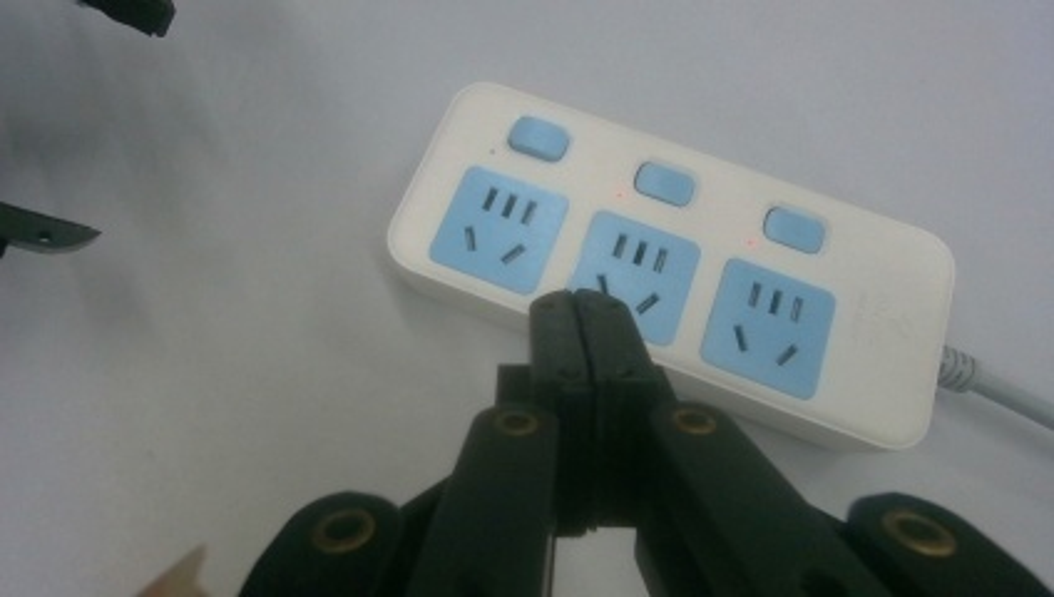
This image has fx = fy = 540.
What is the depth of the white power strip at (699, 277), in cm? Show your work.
Physical size ≈ 16.6 cm
Edges: (413, 177), (939, 361)
Apparent size = √((939 - 413)² + (361 - 177)²) = 557 px
Distance = focal length · physical size / apparent size = 540 · 16.6 / 557 = 16.1 cm
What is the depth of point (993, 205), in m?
0.20
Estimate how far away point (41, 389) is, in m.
0.18
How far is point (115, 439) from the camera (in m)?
0.17
